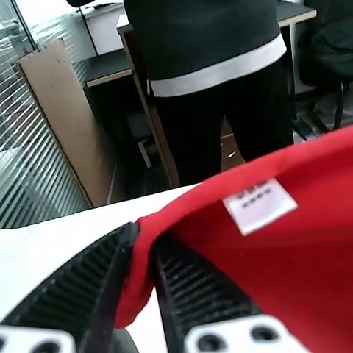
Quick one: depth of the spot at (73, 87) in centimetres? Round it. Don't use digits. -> One hundred sixty-three centimetres.
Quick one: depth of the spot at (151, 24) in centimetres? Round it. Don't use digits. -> Seventy-five centimetres.
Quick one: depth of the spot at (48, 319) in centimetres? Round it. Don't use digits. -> Eight centimetres.
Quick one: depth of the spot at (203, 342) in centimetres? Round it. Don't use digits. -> Seven centimetres.
